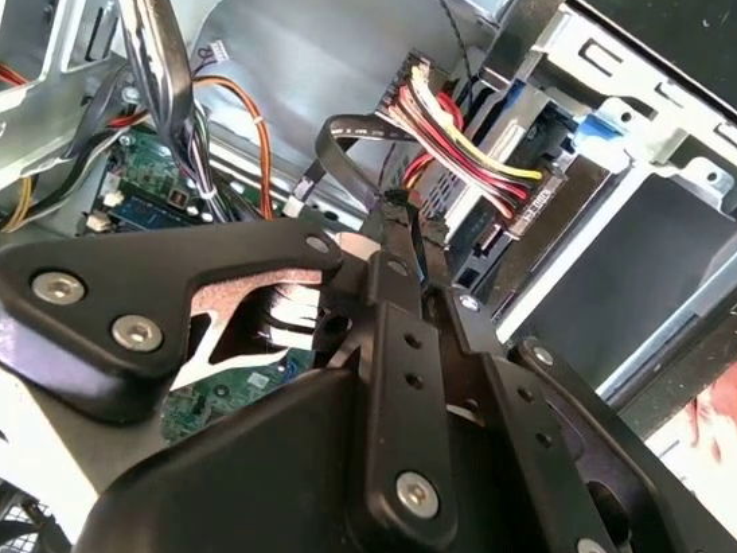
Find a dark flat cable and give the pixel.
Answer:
(336,160)

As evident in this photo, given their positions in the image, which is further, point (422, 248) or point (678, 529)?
point (422, 248)

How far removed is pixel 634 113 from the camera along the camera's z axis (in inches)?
6.10

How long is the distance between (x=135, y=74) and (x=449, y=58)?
16.8 cm

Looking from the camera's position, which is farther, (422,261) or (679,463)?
(679,463)

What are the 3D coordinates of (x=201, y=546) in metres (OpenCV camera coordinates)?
(-0.017, 0.028, 0.054)

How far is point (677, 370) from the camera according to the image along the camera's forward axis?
0.18 m

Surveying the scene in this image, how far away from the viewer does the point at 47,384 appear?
0.07 m

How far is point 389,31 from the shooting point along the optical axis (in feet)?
0.95

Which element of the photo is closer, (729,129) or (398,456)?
(398,456)

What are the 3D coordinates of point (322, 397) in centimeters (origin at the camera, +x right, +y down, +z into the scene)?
(-0.7, 1.8, 8.1)

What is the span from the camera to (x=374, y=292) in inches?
4.22

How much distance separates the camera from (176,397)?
0.39 metres

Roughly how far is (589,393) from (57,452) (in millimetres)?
98

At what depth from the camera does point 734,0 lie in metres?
0.13

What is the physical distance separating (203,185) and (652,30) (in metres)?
0.18

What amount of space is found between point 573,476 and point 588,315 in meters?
0.18

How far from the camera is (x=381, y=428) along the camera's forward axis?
0.07m
